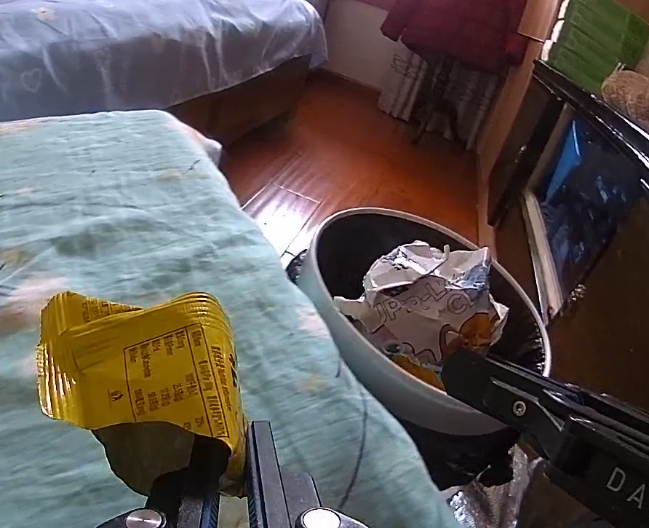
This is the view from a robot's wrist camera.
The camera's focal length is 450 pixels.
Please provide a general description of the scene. The photo shows a room with a reddish-brown wooden floor, a pale blue-green fabric surface in the foreground and a bed with a light bluish cover behind it. A gripper holds a yellow wrapper on the left, while a lined bin containing crumpled packaging stands near the centre. Dark furniture lines the right side, and a dark red garment hangs in the background.
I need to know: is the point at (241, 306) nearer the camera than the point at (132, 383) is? No
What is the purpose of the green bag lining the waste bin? The bag lining the waste bin is black rather than green, and it appears to serve as a liner for collecting rubbish.
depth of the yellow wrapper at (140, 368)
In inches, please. Its depth is about 3.8 inches.
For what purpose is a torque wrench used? A torque wrench is used to tighten a fastener to a specified torque.
